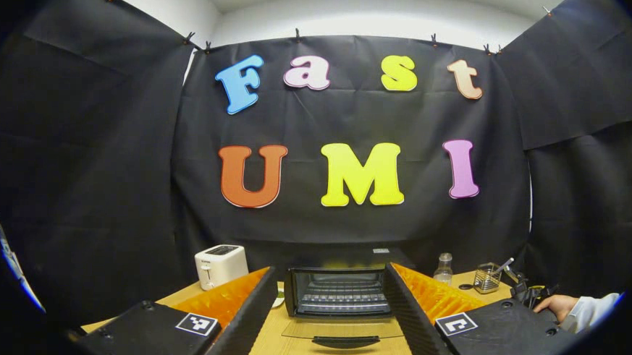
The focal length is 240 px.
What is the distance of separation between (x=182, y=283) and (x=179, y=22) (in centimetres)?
202.3

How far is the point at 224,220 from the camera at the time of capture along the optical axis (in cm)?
91.0

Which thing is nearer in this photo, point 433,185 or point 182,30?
point 433,185

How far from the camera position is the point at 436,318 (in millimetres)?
71

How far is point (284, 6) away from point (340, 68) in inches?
53.53

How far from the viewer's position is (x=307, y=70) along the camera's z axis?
99.3 cm

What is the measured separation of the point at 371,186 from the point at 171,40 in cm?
127.6

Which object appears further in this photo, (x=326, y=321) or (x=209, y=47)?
(x=209, y=47)

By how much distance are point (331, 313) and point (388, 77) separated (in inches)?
42.89

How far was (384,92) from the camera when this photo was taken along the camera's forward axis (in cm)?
95.1

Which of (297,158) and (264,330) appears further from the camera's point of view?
(297,158)

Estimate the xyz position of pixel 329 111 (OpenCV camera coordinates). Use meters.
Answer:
(0.054, -0.322, 0.960)

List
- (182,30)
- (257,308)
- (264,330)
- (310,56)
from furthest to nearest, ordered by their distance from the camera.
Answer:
(182,30), (310,56), (264,330), (257,308)

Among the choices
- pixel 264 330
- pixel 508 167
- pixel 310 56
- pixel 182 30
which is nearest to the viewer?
pixel 264 330

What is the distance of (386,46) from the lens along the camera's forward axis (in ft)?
3.260

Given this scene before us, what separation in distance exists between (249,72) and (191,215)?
81.2 centimetres

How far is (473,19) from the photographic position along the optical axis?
1.098 m

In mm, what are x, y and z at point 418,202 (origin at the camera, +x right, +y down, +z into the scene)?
(396, 112, 830)

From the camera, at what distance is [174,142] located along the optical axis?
0.915m

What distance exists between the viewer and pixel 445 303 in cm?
8.2

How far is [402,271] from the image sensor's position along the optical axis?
0.421ft

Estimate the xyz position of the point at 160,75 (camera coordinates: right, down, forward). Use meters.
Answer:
(-0.742, -0.525, 0.799)

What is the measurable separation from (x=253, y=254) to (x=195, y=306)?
0.854 meters
